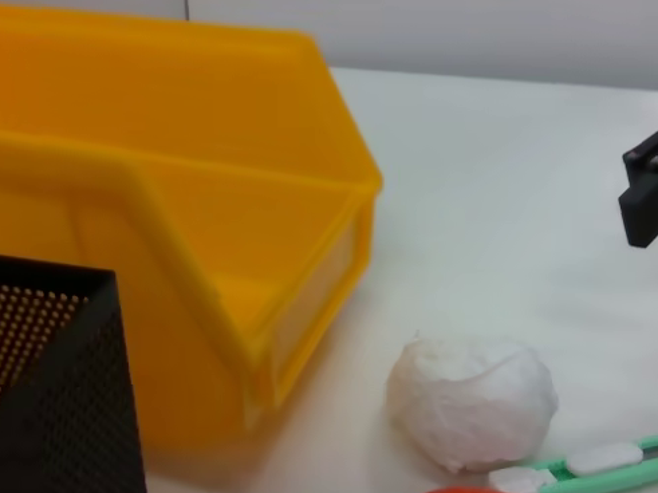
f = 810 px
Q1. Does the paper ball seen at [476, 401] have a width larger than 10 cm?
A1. no

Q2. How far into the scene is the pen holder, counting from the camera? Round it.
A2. 16 cm

